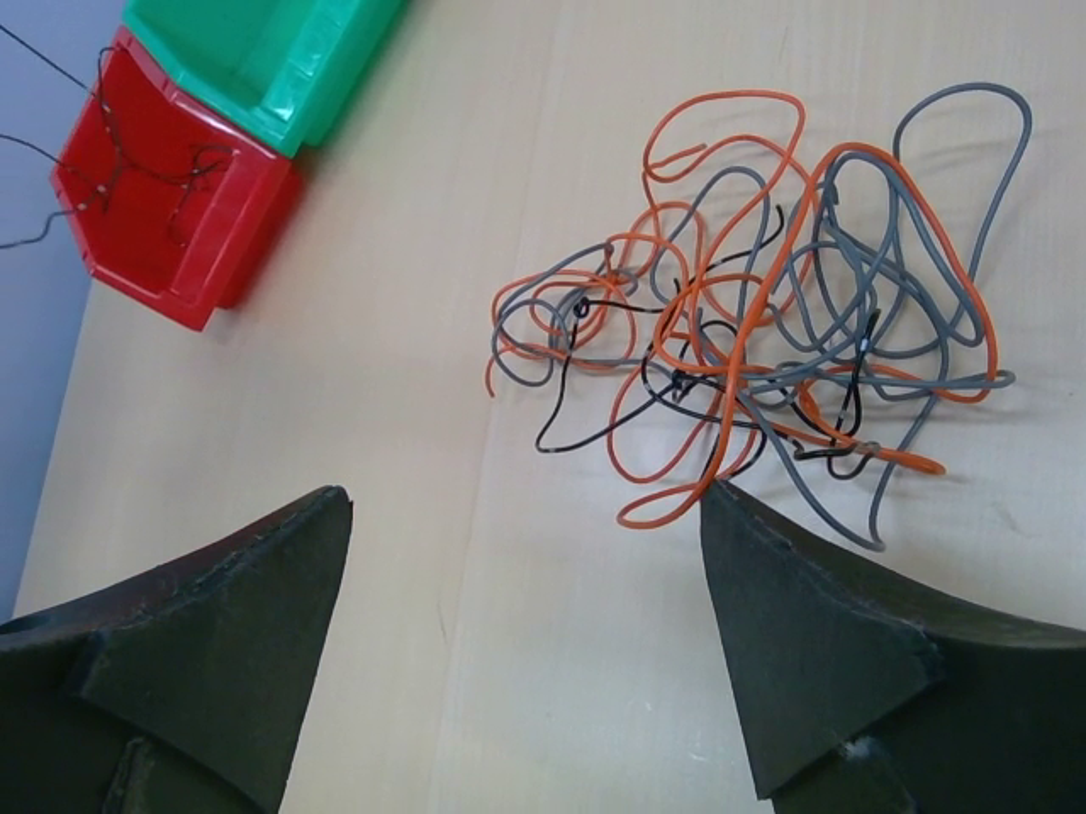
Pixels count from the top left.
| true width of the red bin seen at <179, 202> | 118 millimeters |
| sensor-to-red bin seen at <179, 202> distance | 509 millimeters |
